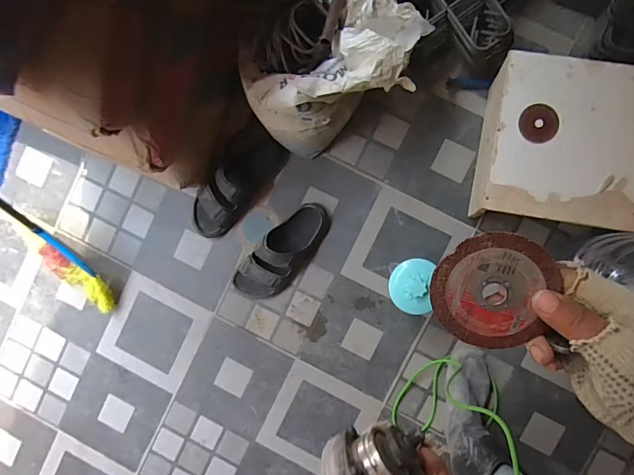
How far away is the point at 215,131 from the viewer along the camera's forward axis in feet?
3.421

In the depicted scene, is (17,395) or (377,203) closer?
(377,203)

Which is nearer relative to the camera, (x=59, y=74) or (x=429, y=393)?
(x=59, y=74)

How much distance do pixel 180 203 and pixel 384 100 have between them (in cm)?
61.0

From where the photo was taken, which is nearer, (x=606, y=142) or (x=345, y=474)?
(x=345, y=474)

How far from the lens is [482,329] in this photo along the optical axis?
30.2 centimetres

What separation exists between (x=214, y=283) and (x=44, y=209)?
558mm

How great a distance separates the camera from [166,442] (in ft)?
3.971

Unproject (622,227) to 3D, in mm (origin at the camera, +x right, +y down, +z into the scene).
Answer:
(604, -19, 781)

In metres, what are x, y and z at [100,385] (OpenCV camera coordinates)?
(-0.612, 0.427, 1.264)

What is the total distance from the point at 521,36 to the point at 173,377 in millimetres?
1284

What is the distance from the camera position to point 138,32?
769 millimetres

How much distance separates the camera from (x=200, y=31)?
874 mm

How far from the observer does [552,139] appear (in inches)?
32.22

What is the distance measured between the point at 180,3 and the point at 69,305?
35.52 inches

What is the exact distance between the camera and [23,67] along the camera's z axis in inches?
27.61

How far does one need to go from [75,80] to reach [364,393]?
2.993ft

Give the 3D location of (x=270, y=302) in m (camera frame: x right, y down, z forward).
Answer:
(-0.118, 0.176, 1.142)

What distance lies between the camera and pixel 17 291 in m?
1.329

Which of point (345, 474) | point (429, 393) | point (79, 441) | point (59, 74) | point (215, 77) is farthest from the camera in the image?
point (79, 441)

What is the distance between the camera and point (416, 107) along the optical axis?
1.058 metres

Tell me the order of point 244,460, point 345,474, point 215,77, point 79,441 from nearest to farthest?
point 345,474 < point 215,77 < point 244,460 < point 79,441

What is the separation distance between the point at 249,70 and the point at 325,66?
21.7 centimetres
